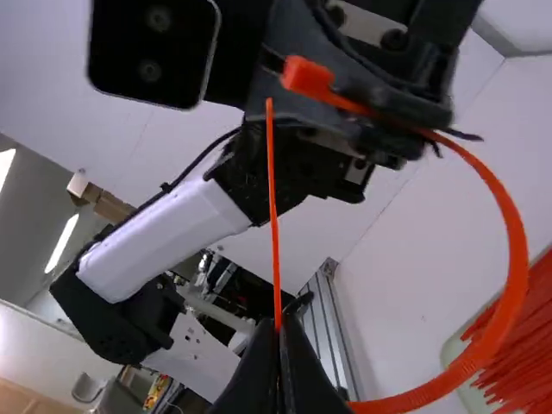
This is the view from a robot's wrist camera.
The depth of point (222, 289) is 70 inches.
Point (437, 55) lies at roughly 4 inches from the camera.
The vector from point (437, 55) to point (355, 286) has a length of 29 inches.
